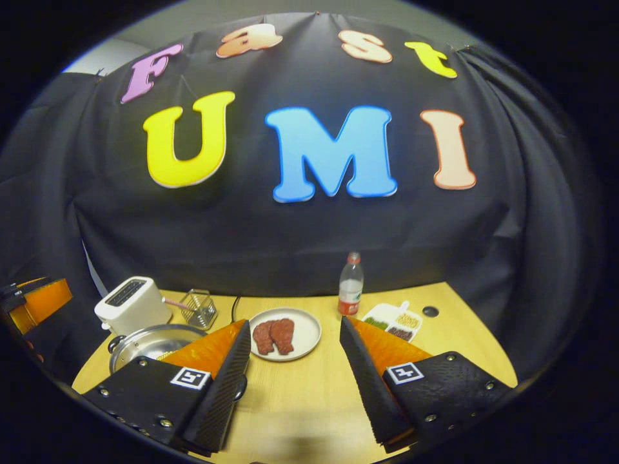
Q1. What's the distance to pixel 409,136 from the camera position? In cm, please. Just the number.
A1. 49.2

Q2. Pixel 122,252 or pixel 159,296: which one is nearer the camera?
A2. pixel 159,296

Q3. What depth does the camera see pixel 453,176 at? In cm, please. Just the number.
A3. 51.5

